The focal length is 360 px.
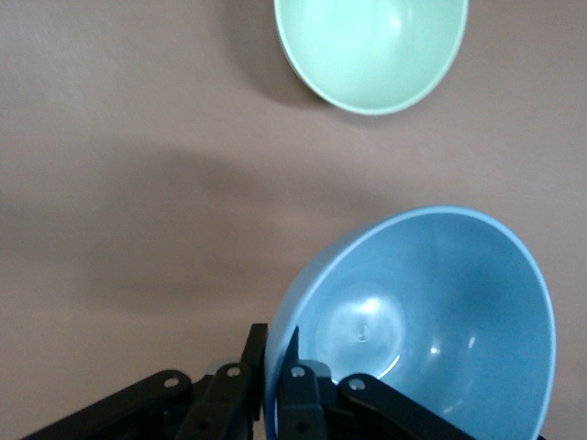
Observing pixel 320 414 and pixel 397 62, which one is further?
pixel 397 62

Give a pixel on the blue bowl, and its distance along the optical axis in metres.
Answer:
[440,313], 0.189 metres

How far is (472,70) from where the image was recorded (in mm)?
317

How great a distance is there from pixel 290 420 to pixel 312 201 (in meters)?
0.233

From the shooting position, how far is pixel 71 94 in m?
0.240

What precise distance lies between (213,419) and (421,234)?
11.6 centimetres

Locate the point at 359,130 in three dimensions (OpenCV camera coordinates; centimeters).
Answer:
(5.5, -8.0, 30.5)

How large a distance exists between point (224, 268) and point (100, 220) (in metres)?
0.103

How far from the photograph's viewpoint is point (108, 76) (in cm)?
24.3

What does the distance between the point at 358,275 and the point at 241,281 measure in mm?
155

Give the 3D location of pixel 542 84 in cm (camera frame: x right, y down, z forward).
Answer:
(23.8, -13.5, 34.1)

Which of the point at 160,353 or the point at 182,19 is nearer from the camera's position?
the point at 182,19

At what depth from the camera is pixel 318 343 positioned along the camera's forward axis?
185mm

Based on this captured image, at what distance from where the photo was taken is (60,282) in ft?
0.896

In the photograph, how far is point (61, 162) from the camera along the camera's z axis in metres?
0.250

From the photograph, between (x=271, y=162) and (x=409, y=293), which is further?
(x=271, y=162)

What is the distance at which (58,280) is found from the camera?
0.272 meters

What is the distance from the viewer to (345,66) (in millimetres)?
271

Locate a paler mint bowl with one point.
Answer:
[371, 46]
